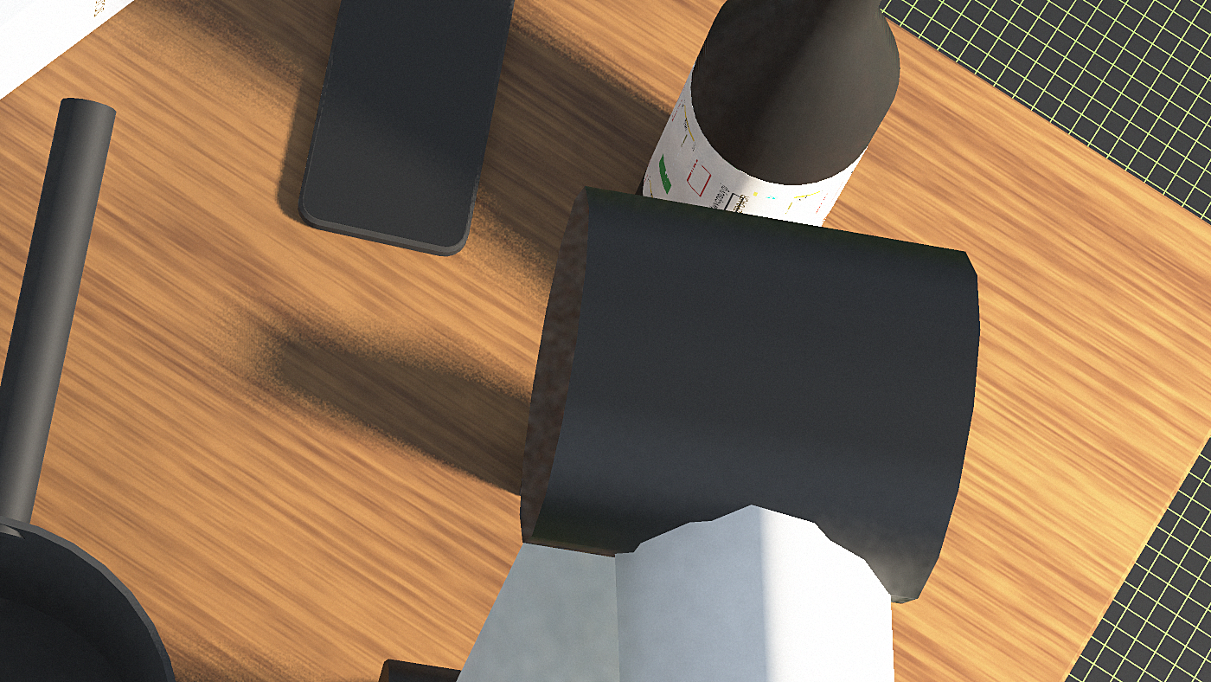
Could you estimate how far the spot at (72, 584) is from the camera?
Options: 54 cm | 154 cm | 76 cm | 108 cm
Answer: 154 cm
From this vantage point, how far off is the spot at (478, 127)?
Options: 169 cm | 105 cm | 271 cm
Answer: 169 cm
What depth does the camera see the spot at (116, 604) at?
Options: 152 cm | 78 cm
Answer: 152 cm
